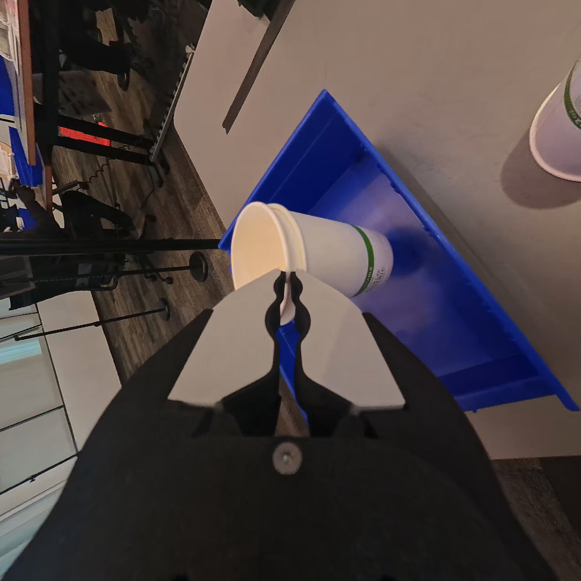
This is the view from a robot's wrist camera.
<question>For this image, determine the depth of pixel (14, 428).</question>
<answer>10.3 ft.</answer>
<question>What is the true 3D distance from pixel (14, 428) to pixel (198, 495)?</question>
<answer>16.4 ft.</answer>
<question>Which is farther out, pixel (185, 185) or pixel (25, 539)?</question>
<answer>Pixel (25, 539).</answer>
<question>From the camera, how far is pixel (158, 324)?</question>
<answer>9.0 ft.</answer>
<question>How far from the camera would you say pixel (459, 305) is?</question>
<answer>0.8 ft.</answer>
